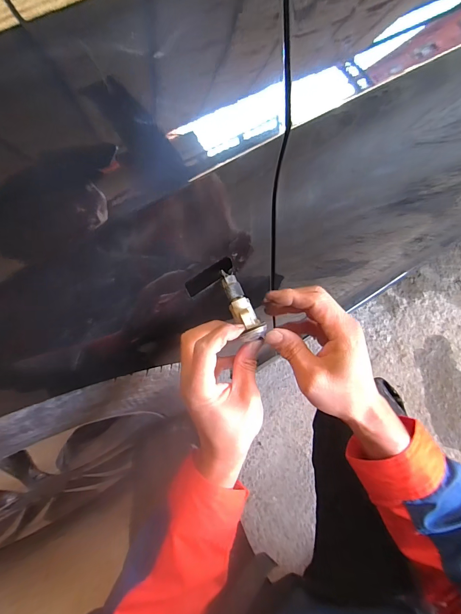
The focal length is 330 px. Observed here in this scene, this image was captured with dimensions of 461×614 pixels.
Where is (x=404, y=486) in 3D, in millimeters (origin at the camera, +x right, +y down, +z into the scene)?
(172, 178, 314)

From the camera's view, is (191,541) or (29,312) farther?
(191,541)

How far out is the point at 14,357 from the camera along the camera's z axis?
0.256 m

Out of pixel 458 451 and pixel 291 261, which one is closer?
pixel 458 451

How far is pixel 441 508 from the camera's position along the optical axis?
1.015 ft

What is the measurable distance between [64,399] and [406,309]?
40.88 inches

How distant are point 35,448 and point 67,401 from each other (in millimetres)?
119

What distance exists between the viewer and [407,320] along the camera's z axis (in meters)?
1.045

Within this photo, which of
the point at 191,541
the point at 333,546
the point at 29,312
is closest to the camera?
the point at 29,312

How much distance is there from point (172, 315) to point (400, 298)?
37.95 inches

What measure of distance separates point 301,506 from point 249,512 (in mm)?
132

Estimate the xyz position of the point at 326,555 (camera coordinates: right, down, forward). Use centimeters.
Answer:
(14.4, 37.3, 48.1)

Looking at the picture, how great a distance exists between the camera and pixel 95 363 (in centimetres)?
32.1

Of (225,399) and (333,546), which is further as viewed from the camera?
(333,546)

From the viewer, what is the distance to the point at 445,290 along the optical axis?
1094 mm

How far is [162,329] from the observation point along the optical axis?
0.373 m

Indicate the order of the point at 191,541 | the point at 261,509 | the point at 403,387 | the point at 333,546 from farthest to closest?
the point at 403,387
the point at 261,509
the point at 333,546
the point at 191,541

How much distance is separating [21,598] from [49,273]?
908 millimetres

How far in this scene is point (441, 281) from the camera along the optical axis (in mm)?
1114

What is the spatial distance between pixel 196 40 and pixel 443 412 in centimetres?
101.8

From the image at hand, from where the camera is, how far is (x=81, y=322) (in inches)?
10.83

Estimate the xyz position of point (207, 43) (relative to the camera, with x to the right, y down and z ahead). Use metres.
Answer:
(-0.024, -0.277, 0.344)

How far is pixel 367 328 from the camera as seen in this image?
1048mm
